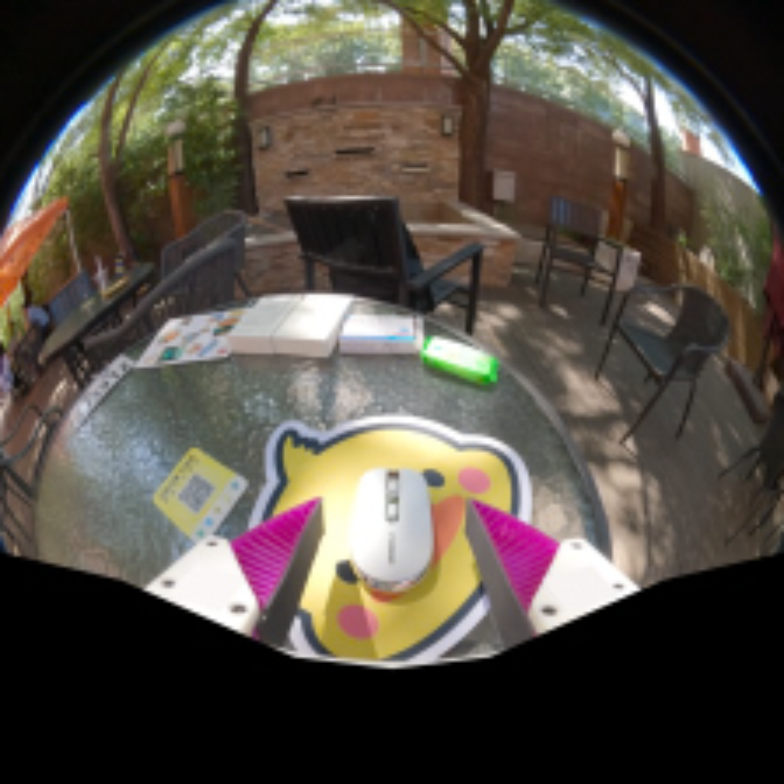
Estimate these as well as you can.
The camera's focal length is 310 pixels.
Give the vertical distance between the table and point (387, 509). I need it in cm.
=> 2.6
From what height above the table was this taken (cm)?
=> 22.5
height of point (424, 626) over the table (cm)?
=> 0.0
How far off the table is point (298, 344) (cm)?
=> 1.5
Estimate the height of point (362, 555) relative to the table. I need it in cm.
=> 2.8
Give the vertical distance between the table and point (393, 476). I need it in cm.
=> 1.9
